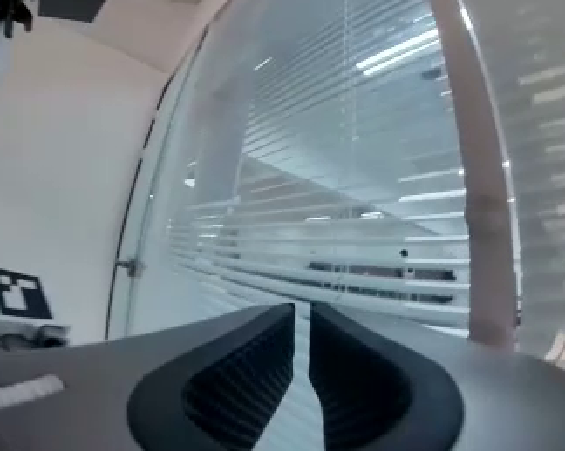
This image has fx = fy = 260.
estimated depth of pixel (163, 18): 186.3 centimetres
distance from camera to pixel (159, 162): 102.1 centimetres
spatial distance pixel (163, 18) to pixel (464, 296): 285.0 centimetres
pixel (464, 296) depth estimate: 19.0 centimetres
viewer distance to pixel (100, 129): 165.7 centimetres
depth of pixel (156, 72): 186.5 centimetres
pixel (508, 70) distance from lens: 16.6 centimetres
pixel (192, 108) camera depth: 90.6 centimetres
